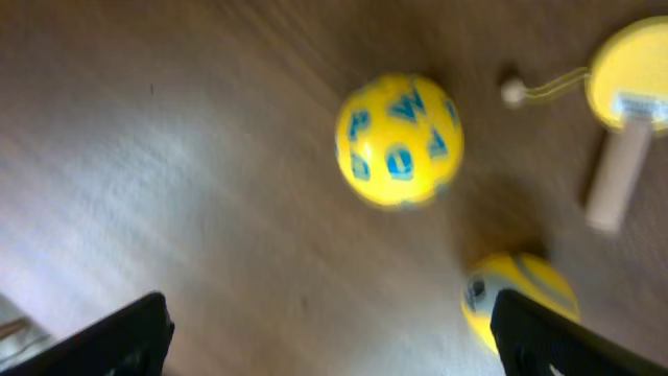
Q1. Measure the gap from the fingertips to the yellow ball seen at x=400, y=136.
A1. 0.083 m

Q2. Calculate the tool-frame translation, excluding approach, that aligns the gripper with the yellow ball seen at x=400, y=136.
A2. 0.029 m to the right, 0.027 m up

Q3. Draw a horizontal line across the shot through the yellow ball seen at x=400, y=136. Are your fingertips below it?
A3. yes

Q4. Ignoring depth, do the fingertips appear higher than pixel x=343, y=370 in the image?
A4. yes

